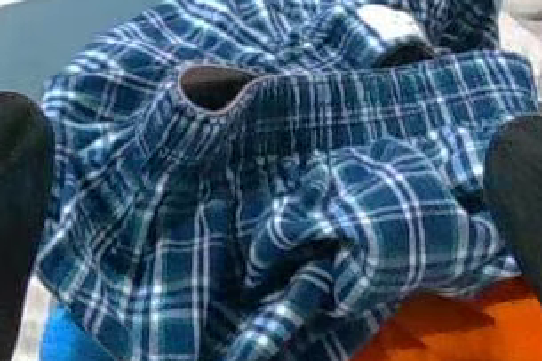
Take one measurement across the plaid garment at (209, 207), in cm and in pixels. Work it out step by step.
True size ≈ 19.8 cm
Opposite edges: (53, 292), (497, 51)
Size in pixels = √((497 - 53)² + (292 - 51)²) = 505 px
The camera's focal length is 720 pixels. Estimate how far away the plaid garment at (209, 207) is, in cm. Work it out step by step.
Distance from the camera = focal length × true size / size in pixels = 720 × 19.8 / 505 = 28.2 cm
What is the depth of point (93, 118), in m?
0.279
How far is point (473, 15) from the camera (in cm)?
38.5
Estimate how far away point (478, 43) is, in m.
0.386
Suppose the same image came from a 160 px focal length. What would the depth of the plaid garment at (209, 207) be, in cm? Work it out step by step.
Distance from the camera = focal length × true size / size in pixels = 160 × 19.8 / 505 = 6.3 cm
